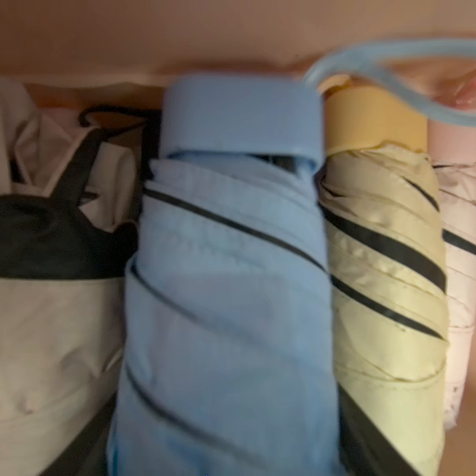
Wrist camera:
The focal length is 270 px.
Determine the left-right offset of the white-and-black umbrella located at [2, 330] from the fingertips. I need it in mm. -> 62 mm left.
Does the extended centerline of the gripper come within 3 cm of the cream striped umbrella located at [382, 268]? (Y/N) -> N.
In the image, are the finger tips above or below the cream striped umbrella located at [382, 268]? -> Below.
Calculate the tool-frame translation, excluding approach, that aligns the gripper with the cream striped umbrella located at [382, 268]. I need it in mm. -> 53 mm right; 36 mm up.
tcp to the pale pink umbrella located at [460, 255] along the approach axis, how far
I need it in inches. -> 1.9 in.
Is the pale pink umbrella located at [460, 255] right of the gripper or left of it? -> Right.
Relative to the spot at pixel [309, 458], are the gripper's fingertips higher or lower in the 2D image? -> Higher.
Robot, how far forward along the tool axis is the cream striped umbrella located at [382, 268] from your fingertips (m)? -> 0.017 m.
